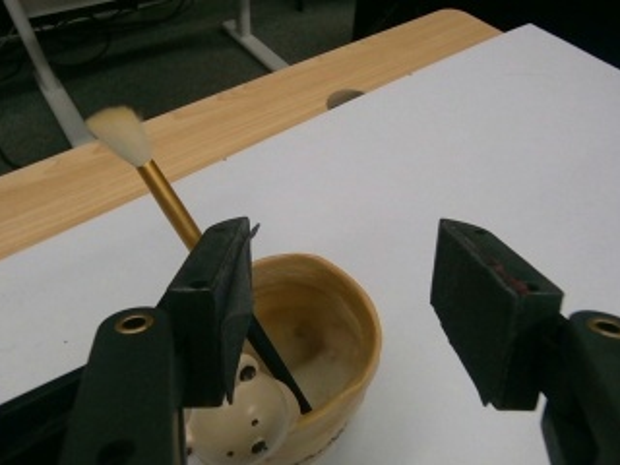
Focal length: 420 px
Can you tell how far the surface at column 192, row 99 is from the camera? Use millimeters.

1437 millimeters

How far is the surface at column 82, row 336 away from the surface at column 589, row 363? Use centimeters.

23.8 centimeters

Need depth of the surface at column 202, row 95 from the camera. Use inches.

57.3 inches

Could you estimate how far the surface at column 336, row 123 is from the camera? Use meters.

0.354 meters

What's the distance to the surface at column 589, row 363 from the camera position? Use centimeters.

6.1 centimeters

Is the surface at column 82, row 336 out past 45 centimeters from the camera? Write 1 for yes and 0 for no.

0

